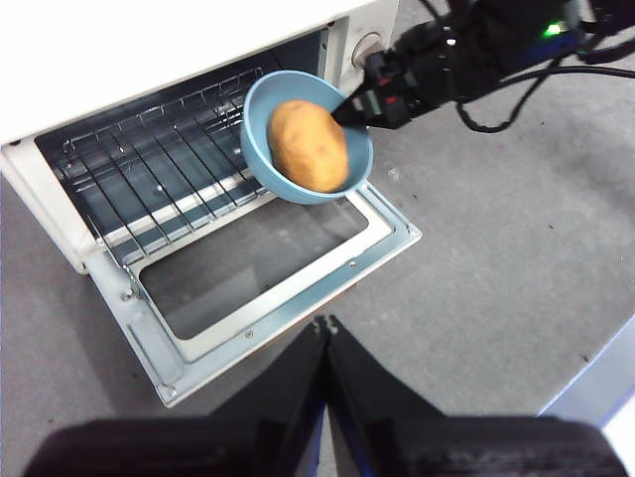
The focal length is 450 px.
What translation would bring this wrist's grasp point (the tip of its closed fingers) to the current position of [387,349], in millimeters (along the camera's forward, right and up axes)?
(322, 61, -79)

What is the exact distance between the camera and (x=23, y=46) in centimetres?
26.7

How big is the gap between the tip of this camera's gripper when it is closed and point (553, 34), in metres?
0.274

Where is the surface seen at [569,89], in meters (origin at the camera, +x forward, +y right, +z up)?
(0.694, 0.374, 0.229)

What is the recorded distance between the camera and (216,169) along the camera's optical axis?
1.570 feet

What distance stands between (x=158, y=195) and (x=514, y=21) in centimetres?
34.0

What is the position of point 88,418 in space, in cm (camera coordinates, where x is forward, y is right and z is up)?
(39.1, -20.4, -15.5)

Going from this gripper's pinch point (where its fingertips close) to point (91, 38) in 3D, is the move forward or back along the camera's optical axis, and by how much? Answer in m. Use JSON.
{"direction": "forward", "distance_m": 0.167}

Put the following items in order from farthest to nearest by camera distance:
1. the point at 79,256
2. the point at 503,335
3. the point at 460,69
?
the point at 503,335
the point at 79,256
the point at 460,69

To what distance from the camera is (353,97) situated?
0.403 metres

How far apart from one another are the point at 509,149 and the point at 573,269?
18.8 cm

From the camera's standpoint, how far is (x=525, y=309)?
0.481 metres

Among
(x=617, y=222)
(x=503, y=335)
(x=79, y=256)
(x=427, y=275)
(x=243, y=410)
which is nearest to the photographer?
(x=243, y=410)

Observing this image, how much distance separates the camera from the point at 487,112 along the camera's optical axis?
2.135 feet

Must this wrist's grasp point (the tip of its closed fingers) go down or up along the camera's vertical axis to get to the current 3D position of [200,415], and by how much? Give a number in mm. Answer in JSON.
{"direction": "down", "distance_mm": 127}

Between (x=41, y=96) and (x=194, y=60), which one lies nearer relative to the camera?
(x=41, y=96)

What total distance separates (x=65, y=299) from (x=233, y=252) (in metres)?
0.168

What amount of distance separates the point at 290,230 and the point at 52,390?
27.3 cm

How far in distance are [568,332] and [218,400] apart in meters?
0.357

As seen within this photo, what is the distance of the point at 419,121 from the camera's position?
63.0 cm

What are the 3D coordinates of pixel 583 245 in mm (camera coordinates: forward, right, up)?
(534, 305, -8)

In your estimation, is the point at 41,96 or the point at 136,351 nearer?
the point at 41,96

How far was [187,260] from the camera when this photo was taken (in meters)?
0.483

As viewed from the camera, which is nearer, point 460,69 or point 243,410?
point 243,410

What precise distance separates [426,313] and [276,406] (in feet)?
1.338

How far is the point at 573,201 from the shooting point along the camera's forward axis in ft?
1.872

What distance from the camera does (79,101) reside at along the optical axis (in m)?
0.307
